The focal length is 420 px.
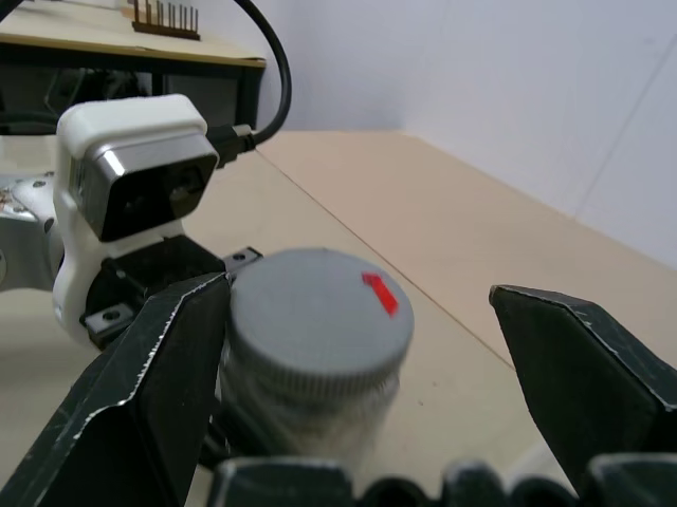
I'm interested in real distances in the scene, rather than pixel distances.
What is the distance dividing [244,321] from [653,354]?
80mm

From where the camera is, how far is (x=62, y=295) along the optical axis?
170 mm

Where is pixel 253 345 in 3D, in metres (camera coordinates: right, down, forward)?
(-0.018, 0.022, 0.097)

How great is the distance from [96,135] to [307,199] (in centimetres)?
41.2

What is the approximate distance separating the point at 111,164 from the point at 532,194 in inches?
27.58

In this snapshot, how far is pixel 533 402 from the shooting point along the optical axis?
85 millimetres

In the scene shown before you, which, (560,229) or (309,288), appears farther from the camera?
(560,229)

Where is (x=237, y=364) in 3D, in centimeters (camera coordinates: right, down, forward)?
(-2.4, 2.8, 10.4)

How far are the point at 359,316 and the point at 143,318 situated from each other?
0.055 meters

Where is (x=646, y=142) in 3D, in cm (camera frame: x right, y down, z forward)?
(43.1, -14.8, 56.5)

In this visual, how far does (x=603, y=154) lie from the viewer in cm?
60.8

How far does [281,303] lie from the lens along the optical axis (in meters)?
0.107

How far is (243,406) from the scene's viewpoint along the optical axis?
0.111 meters

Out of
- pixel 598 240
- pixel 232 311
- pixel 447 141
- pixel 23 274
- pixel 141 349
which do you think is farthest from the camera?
pixel 447 141

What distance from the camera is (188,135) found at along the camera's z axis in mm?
145

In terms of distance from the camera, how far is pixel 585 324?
2.76 inches

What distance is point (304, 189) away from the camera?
0.558 m

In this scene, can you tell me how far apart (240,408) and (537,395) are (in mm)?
74

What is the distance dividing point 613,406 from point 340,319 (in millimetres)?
60

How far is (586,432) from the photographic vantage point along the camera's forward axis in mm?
69

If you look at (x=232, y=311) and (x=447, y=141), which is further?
(x=447, y=141)

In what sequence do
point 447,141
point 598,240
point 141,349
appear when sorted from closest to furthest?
point 141,349 < point 598,240 < point 447,141

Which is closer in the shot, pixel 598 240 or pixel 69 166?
pixel 69 166
